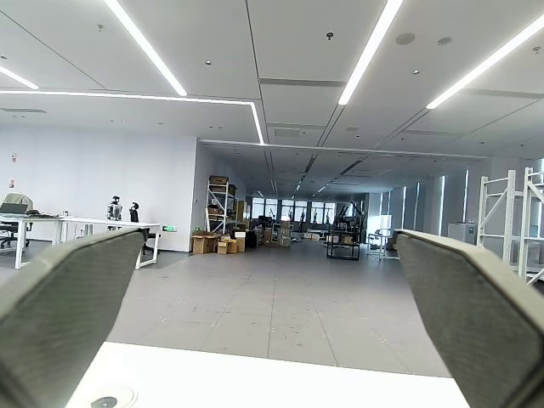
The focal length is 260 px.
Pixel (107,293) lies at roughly 7.0 cm from the camera.
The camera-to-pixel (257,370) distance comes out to 41.1 cm.
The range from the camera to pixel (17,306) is 4.6 cm.
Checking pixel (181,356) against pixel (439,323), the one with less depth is pixel (439,323).
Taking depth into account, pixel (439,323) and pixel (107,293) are 8.9 cm apart.
